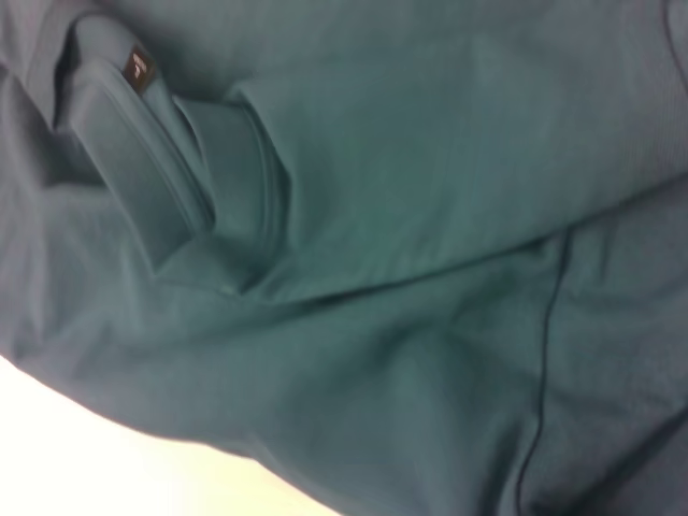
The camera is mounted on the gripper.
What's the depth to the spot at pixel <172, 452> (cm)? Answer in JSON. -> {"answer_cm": 27.1}
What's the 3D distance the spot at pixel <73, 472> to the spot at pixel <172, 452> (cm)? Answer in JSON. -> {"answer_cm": 6.4}
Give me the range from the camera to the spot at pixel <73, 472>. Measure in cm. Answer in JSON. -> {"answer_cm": 30.1}
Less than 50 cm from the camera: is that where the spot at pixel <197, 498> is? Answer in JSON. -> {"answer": true}
